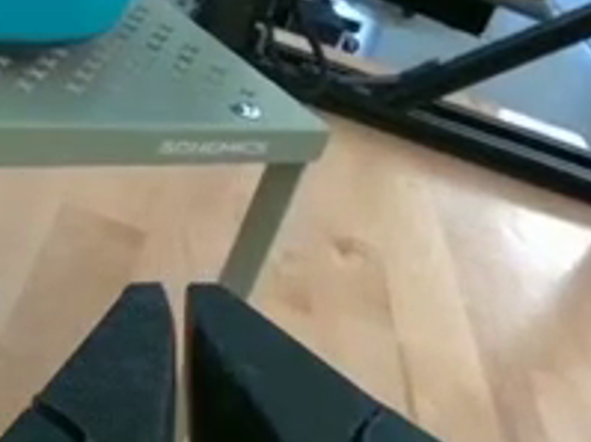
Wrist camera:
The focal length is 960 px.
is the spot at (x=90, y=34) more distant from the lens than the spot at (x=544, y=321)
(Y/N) N
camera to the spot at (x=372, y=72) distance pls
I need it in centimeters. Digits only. 88
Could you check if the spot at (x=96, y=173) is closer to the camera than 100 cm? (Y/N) Y
